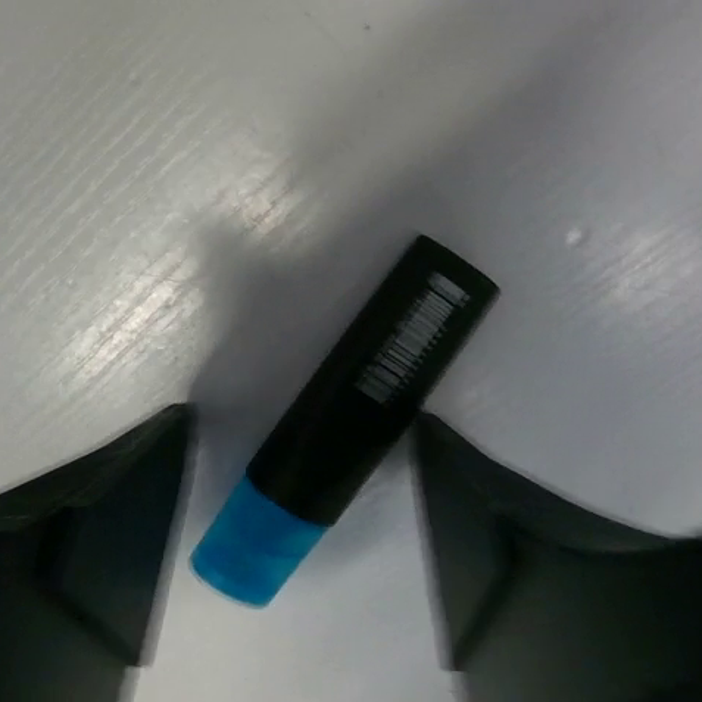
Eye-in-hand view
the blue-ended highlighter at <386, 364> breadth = 1 inch
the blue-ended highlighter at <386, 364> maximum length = 4 inches
